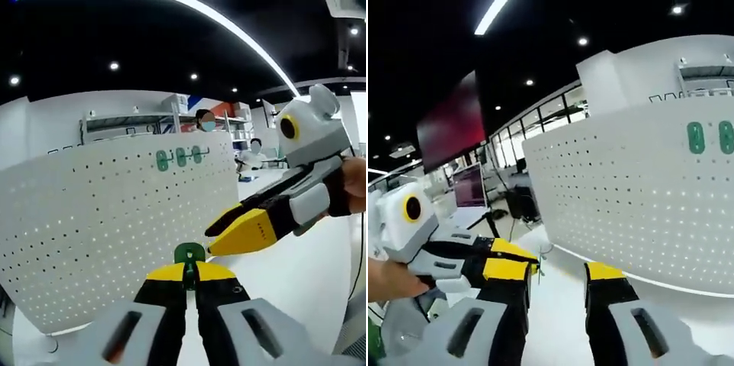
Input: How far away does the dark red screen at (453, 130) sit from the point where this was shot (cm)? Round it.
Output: 63 cm
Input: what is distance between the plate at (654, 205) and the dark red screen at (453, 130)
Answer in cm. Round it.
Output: 81 cm
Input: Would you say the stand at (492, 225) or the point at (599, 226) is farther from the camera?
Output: the stand at (492, 225)
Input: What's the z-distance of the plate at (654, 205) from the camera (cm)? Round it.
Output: 23 cm
